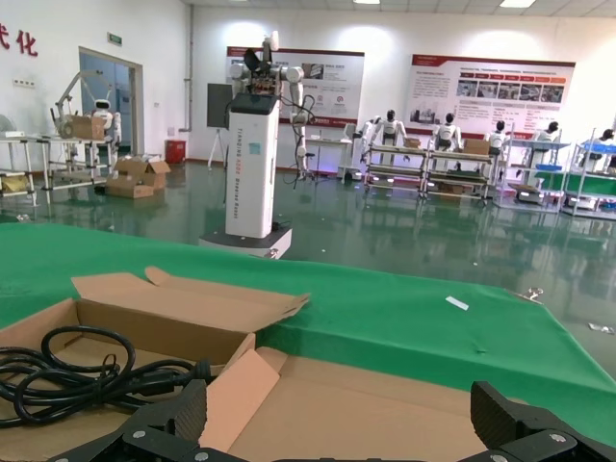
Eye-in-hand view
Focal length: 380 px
Input: Give an estimate of the distance between the surface at (569,77) and the surface at (210,345). In feet, please. A rough figure will do. Number only.
Output: 23
Input: The lid at (385,403) and the surface at (412,217): distance in feet? A rough figure will do. Number only.
Output: 15
Input: Need the farther of the surface at (569,77) and the lid at (385,403) from the camera.
Output: surface at (569,77)
Input: Which is further into the scene, the surface at (18,95) or the surface at (364,429)?
Output: surface at (18,95)
Input: What's the distance from my viewpoint to the surface at (287,57) in feet? A rough figure will do. Number only.
Output: 21
Input: In this picture, how far from the camera is the surface at (412,297) in feet? A rough figure will do. Number only.
Output: 2
Input: Is it the surface at (412,217) or the surface at (210,345) that's closer to the camera?
Output: surface at (210,345)
